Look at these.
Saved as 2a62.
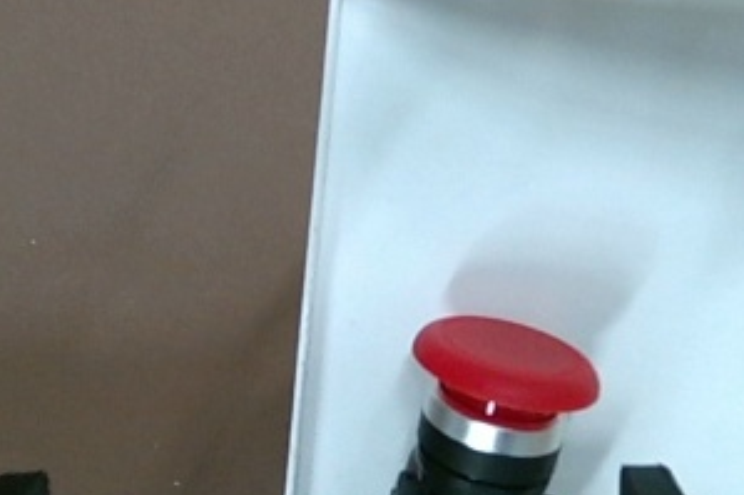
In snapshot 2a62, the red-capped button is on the right.
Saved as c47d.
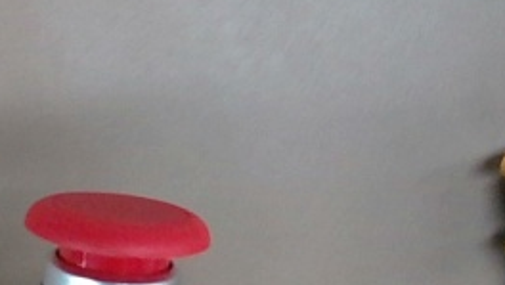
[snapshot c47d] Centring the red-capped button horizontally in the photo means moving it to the right.
